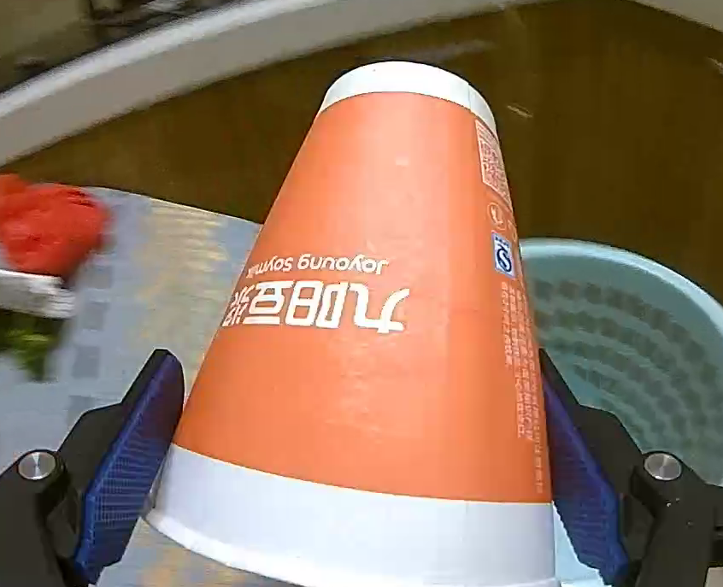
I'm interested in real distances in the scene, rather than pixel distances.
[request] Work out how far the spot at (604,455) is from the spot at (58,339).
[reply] about 32.6 cm
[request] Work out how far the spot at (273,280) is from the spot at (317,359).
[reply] about 2.2 cm
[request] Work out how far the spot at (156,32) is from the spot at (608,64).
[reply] about 55.6 cm
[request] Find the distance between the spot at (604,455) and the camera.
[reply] about 8.2 cm
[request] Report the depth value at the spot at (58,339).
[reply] about 30.3 cm
